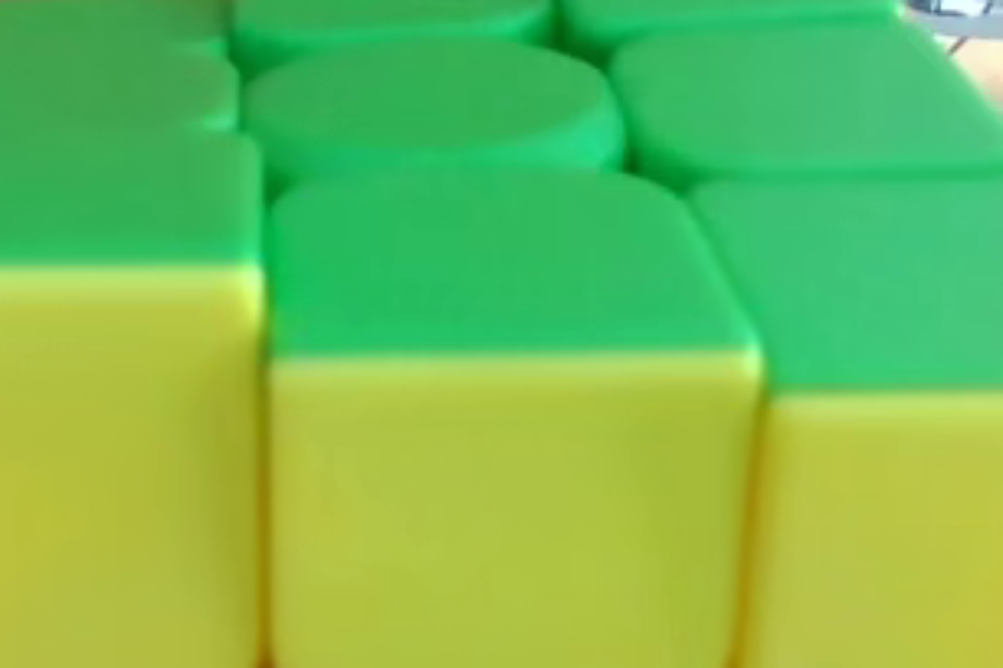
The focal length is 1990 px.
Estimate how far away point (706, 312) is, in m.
0.073
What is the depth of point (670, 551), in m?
0.073
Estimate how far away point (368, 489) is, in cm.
7.1
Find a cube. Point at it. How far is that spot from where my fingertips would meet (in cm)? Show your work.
Where the fingertips would meet: at (432, 667), depth: about 12.0 cm
Cube: at (516, 365), depth: about 7.0 cm
Forward = object depth - fingertip depth = 7.0 - 12.0 = -5.0 cm
Right of the fingertips: about 0.1 cm
Down from the fingertips: about -2.2 cm
Total distance = sqrt(forward^2 + right^2 + down^2) = sqrt((-5.0)^2 + 0.1^2 + (-2.2)^2) = 5.5 cm
